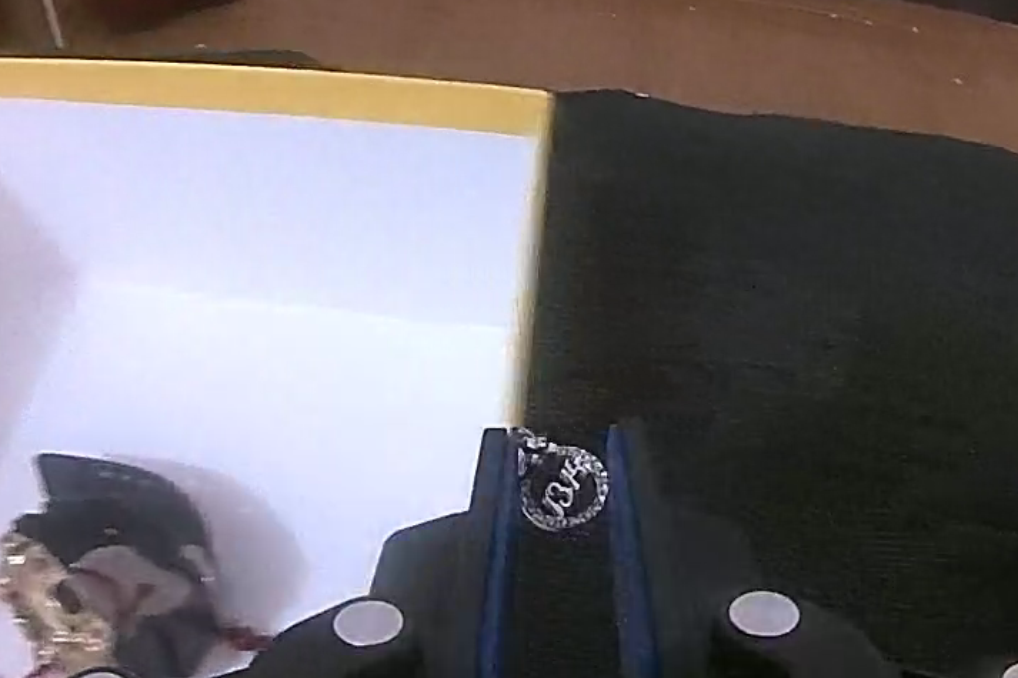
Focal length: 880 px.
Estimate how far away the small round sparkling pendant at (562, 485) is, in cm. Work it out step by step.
True size ≈ 1.3 cm
Opposite edges: (557, 443), (569, 530)
Apparent size = √((569 − 557)² + (530 − 443)²) = 88 px
Distance from the camera = focal length × true size / apparent size = 880 × 1.3 / 88 = 13.0 cm
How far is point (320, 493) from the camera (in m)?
0.266
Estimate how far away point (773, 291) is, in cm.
34.8
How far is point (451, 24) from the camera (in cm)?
133.0
